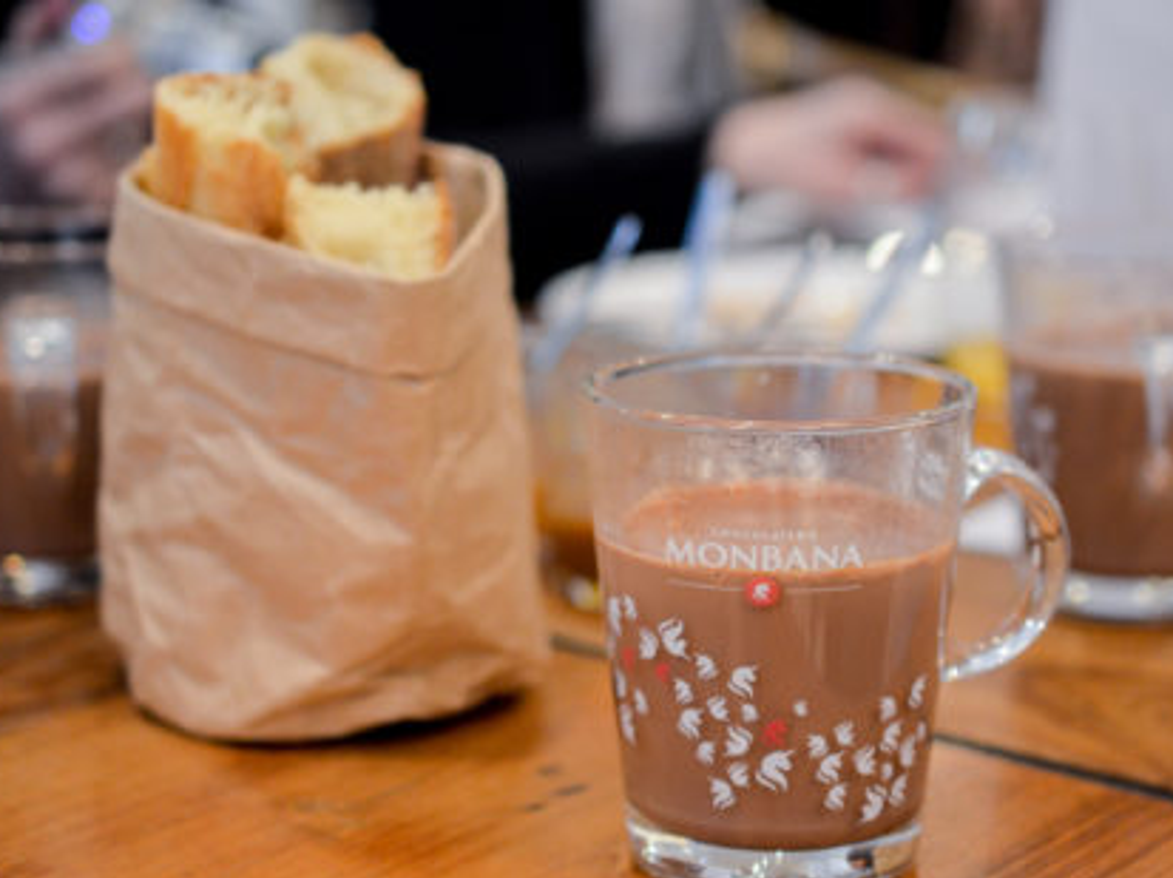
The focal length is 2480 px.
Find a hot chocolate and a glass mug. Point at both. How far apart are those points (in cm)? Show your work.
Hot chocolate: pixel (776, 657), depth ≈ 49.9 cm
Glass mug: pixel (788, 609), depth ≈ 49.7 cm
Gap in the image plane ≈ 1.0 cm
Depth gap = 49.9 - 49.7 = 0.2 cm
Distance = √(gap in the image plane² + depth gap²) = √(1.0² + 0.2²) = 1.0 cm
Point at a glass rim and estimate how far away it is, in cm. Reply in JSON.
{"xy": [779, 424], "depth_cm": 49.3}
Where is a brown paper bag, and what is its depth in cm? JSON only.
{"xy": [316, 475], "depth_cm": 56.8}
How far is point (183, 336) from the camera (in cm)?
57.8
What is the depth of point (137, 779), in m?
0.565
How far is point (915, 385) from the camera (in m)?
0.534
